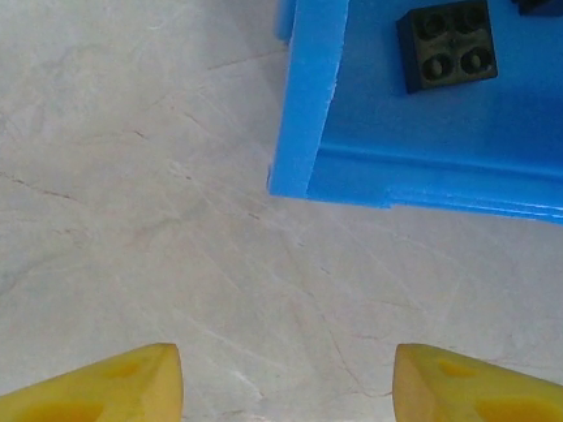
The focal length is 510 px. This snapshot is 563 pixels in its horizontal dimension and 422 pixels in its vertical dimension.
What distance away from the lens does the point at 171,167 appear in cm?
21.8

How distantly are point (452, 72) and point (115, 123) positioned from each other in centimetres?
13.9

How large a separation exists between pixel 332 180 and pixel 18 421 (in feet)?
0.380

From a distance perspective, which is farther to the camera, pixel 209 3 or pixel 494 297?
pixel 494 297

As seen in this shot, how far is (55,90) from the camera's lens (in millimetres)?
211

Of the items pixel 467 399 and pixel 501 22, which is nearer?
pixel 467 399

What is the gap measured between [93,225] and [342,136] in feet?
0.369

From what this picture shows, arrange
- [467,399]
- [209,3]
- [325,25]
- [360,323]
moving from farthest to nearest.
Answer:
[360,323] > [209,3] > [325,25] > [467,399]

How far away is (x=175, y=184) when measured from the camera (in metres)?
0.219

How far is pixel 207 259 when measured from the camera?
0.223 metres

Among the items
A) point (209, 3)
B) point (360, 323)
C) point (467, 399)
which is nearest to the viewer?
point (467, 399)

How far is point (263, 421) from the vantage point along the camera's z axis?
0.766ft

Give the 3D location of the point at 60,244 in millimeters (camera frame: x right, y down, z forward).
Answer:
(-94, 14, 219)

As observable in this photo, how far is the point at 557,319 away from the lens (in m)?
0.235

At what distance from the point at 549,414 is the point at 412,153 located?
156 mm

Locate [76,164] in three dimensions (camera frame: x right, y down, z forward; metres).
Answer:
(-0.087, -0.020, 0.215)

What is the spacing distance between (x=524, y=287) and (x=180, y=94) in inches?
6.90

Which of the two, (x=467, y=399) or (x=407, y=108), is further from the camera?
(x=407, y=108)

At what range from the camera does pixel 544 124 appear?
0.713 feet

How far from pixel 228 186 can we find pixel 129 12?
0.276ft

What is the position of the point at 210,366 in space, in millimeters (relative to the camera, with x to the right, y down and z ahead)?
(-31, 68, 229)

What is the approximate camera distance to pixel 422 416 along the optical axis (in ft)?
0.257

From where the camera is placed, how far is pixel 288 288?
0.744 ft
